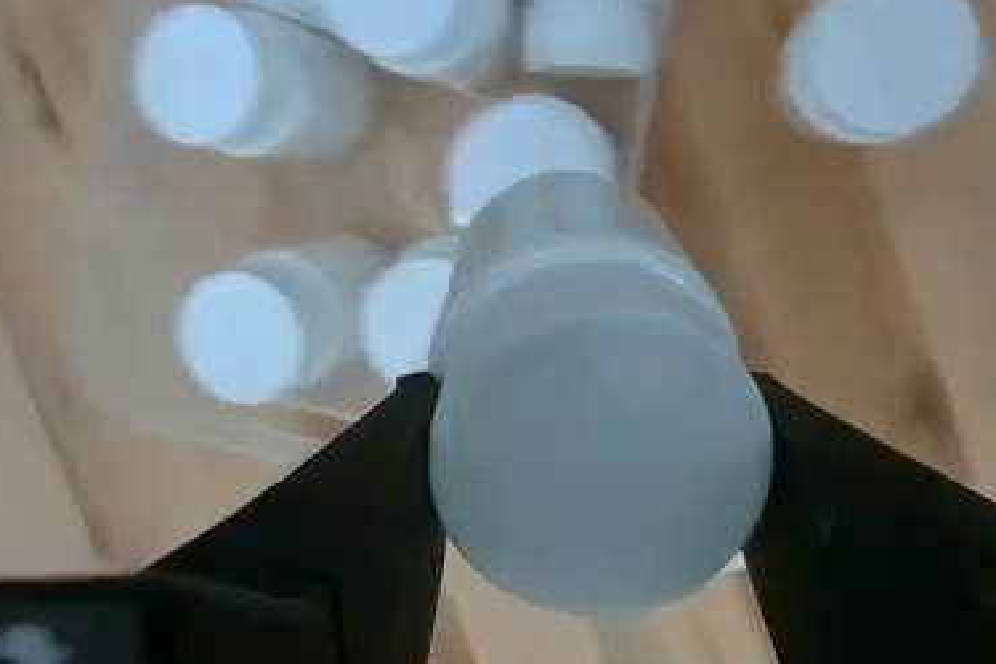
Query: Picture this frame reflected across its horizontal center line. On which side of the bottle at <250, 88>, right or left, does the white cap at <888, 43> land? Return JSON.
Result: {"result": "right"}
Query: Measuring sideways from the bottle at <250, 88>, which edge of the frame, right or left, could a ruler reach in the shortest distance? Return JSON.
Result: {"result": "left"}
